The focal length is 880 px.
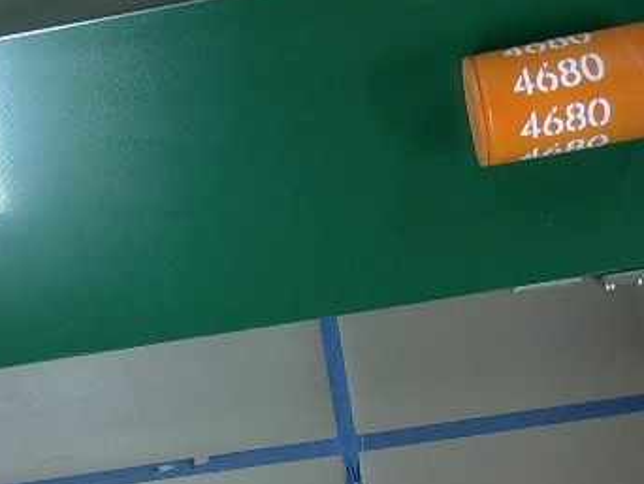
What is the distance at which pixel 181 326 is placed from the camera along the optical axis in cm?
40.5

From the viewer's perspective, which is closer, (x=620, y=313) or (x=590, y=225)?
(x=590, y=225)

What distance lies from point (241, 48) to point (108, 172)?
83 millimetres

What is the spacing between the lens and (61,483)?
0.499 m

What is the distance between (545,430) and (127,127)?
276mm

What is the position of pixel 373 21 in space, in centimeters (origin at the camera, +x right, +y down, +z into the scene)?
(2.2, -9.6, 38.2)

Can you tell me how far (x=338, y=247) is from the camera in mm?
397

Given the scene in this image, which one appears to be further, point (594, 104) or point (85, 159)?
point (85, 159)

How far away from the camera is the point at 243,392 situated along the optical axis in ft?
1.590

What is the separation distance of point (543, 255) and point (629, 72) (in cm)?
8.8

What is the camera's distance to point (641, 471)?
0.485 meters

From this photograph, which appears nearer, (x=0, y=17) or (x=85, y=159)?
(x=85, y=159)

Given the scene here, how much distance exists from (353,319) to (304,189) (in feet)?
0.349

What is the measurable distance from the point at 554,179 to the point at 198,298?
16.9cm

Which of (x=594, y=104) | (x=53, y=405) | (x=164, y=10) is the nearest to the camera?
(x=594, y=104)

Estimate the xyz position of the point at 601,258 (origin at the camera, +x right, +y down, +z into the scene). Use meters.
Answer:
(0.125, 0.008, 0.393)

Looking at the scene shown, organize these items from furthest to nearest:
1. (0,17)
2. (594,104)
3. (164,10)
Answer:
1. (0,17)
2. (164,10)
3. (594,104)

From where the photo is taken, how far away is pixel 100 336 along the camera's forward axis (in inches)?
16.06

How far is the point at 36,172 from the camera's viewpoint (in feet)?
1.309

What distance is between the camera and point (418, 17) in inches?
15.00

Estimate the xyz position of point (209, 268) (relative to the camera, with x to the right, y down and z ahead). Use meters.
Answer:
(-0.051, 0.012, 0.401)

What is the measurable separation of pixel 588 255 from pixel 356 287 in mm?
105

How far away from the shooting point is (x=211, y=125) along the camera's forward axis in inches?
15.41
